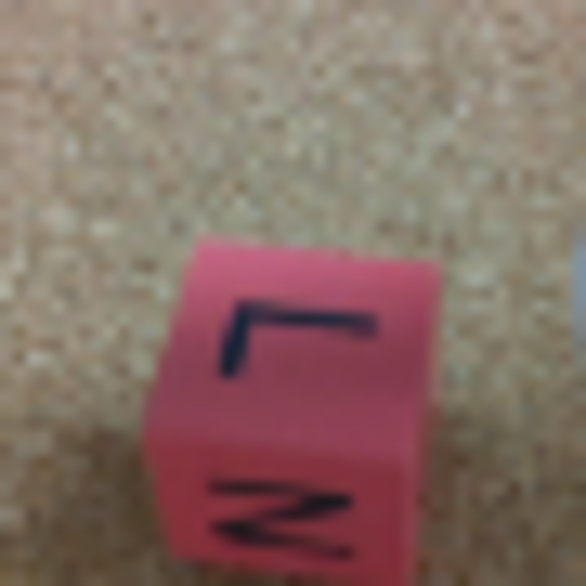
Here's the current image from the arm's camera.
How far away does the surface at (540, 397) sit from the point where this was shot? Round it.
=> Maybe 22 centimetres.
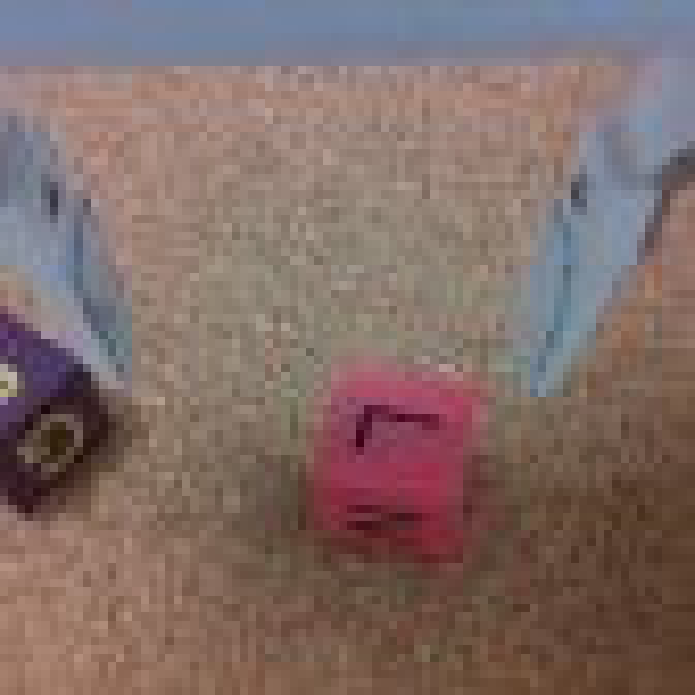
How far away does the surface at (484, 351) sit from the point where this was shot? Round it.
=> Maybe 26 centimetres.
